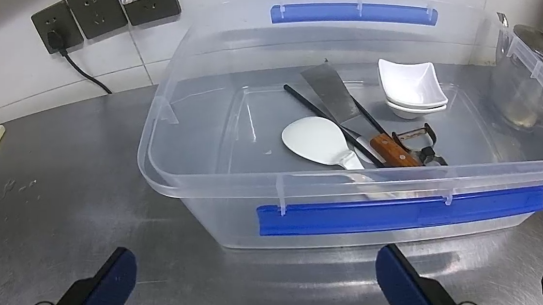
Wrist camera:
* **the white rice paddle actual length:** 3.5 in
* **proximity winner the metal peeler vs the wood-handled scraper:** the metal peeler
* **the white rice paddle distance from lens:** 13.7 in
